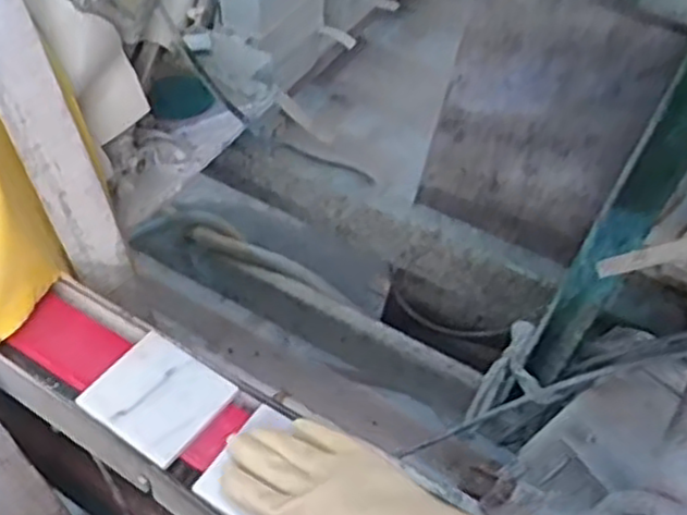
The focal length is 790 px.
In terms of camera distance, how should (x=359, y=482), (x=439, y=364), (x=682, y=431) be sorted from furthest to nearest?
(x=439, y=364), (x=682, y=431), (x=359, y=482)

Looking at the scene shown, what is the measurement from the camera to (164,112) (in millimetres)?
1095

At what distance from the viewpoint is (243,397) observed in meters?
0.680

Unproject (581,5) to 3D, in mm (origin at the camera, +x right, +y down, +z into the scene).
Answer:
(300, -327, 1179)

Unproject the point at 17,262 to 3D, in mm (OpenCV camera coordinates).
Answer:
(-295, 4, 677)

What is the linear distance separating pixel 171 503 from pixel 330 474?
0.485 feet

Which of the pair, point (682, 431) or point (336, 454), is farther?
point (682, 431)

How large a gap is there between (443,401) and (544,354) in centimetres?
46.4

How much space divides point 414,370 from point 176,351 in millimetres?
880

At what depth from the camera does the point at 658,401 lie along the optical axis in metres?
1.082

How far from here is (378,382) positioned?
158.4 cm

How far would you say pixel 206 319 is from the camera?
1762 mm

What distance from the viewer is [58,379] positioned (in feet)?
2.160

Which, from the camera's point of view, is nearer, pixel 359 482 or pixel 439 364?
pixel 359 482

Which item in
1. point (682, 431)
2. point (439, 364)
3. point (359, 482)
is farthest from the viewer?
point (439, 364)

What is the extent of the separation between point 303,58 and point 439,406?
39.27 inches

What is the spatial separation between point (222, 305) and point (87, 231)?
994 mm

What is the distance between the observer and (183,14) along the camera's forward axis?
32.46 inches

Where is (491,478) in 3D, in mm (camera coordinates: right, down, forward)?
(172, 270, 995)

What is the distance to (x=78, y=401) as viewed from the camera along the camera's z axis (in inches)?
25.31

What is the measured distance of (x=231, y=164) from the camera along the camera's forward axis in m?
1.386

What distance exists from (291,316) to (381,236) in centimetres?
32.4
